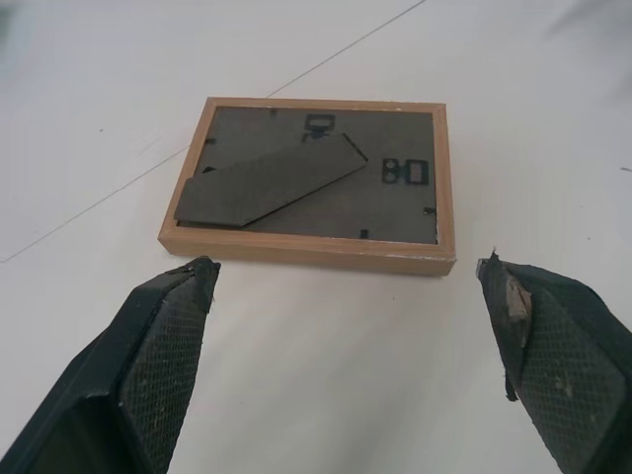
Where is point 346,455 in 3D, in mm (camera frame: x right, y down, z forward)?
(14, 100, 177)

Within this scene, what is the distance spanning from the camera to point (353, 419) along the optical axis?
0.184m

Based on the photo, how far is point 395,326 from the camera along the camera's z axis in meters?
0.205

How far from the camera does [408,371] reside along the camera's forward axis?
0.629ft

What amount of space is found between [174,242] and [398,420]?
15.2 centimetres

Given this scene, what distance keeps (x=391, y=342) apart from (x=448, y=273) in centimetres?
4.9

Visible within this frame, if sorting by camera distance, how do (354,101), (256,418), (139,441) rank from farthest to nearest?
(354,101) > (256,418) > (139,441)

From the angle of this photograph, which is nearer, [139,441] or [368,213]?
[139,441]

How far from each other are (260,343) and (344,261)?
0.063 meters

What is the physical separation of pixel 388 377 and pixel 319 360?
0.035 meters

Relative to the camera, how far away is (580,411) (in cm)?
6.4

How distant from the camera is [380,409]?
0.607 ft

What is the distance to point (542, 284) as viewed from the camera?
75 mm

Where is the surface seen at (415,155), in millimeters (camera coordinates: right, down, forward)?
(59, -50, 232)

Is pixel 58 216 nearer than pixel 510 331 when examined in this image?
No

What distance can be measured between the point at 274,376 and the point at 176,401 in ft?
0.415

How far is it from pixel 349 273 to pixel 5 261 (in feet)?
0.717

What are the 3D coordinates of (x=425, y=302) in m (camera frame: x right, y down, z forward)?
(0.059, 0.035, 0.210)

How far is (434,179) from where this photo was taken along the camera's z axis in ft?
0.731

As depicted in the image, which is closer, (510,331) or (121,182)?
(510,331)

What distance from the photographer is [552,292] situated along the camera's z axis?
0.072m

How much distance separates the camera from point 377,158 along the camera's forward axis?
23.4cm

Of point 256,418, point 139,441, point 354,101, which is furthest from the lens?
point 354,101
